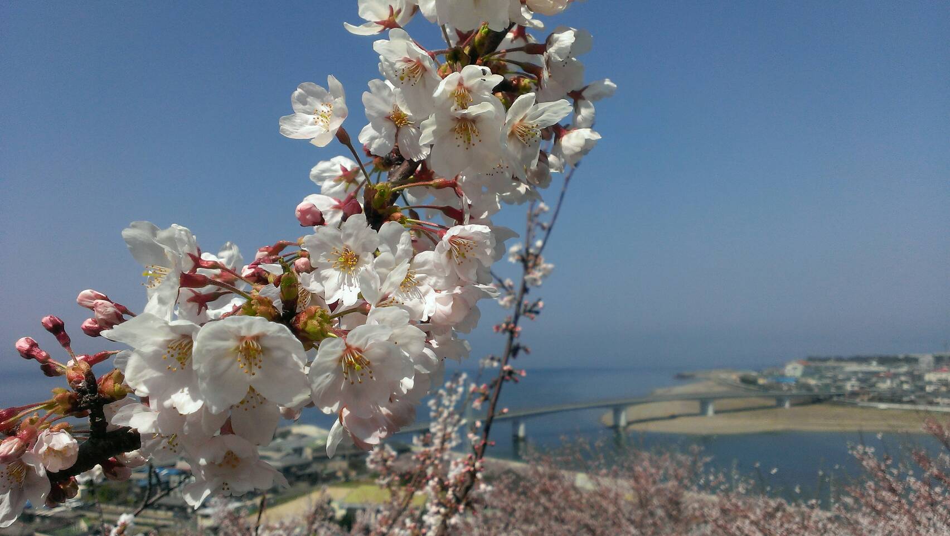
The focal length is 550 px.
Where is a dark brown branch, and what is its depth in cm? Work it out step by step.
Pixel: (100, 452)
Edges: (49, 479), (137, 431)
Size in the image = √((137 − 49)² + (479 − 431)²) = 100 px
Physical size ≈ 3.0 cm
Distance from the camera = focal length × physical size / size in the image = 550 × 3.0 / 100 = 16.5 cm
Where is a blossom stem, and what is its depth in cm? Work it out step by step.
Pixel: (356, 156)
Edges: (340, 126), (366, 183)
Size in the image = √((366 − 340)² + (183 − 126)²) = 63 px
Physical size ≈ 2.0 cm
Distance from the camera = focal length × physical size / size in the image = 550 × 2.0 / 63 = 17.5 cm
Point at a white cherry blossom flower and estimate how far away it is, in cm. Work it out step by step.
Pixel: (248, 362)
Edges: (192, 355), (302, 368)
Size in the image = √((302 − 192)² + (368 − 355)²) = 111 px
Physical size ≈ 3.1 cm
Distance from the camera = focal length × physical size / size in the image = 550 × 3.1 / 111 = 15.4 cm
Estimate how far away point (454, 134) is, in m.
0.171
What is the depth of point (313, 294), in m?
0.165
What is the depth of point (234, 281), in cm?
16.3
